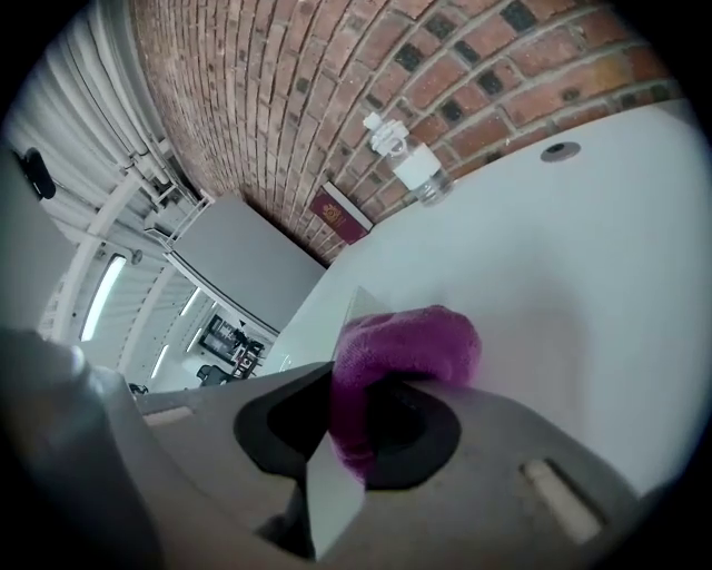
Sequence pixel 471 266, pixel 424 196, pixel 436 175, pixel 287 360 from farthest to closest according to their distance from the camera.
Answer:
1. pixel 287 360
2. pixel 424 196
3. pixel 436 175
4. pixel 471 266

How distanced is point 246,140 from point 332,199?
1.548ft

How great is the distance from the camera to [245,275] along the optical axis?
869mm

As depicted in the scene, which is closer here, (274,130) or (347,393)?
(347,393)

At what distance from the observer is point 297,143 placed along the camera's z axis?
16.64 inches

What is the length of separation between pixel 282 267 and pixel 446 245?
942 mm

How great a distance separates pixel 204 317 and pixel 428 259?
16.291 ft

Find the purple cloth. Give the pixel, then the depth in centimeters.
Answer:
(407,344), 8.4 centimeters

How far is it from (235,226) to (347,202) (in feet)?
2.470

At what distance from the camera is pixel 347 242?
0.676 metres

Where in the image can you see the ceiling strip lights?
[100, 291]

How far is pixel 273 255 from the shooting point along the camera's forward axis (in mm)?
949

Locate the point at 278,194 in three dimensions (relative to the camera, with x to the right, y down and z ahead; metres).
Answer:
(-0.361, -0.427, 0.742)

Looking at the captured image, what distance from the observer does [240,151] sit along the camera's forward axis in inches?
22.58

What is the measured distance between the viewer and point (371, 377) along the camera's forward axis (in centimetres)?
8.3

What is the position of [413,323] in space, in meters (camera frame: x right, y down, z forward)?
(0.036, 0.025, 0.094)

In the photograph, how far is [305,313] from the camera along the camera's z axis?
553 mm

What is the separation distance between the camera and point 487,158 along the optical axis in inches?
8.61

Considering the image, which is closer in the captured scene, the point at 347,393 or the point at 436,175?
the point at 347,393
